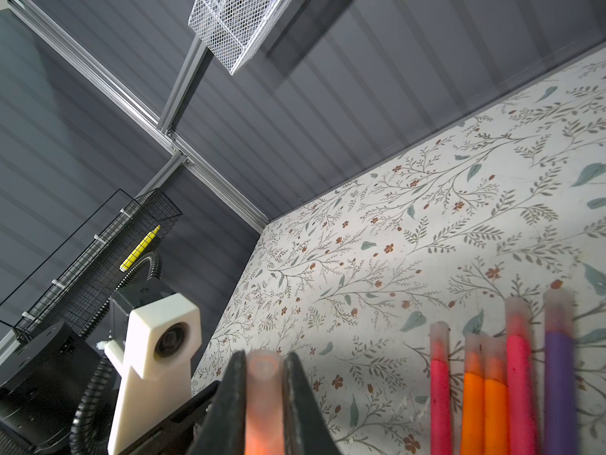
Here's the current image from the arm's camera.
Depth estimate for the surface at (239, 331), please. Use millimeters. 597 millimeters
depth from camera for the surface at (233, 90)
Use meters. 0.621 meters
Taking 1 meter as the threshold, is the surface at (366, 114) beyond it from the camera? no
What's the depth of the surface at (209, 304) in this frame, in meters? 0.744 meters
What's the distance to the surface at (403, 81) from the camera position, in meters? 0.515 meters
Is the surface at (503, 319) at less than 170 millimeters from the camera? no
